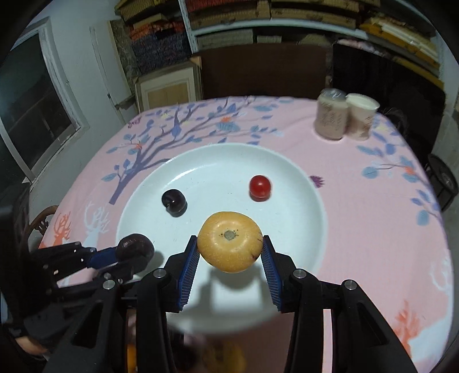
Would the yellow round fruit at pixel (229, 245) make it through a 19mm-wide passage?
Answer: No
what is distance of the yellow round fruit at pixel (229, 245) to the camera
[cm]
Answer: 10.1cm
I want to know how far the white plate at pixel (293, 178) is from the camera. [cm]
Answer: 22.0cm
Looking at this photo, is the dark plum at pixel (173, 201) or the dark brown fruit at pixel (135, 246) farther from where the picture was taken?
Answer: The dark plum
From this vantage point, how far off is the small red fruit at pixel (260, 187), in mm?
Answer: 216mm
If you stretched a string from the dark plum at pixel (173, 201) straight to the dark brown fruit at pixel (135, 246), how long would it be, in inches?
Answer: 3.3in
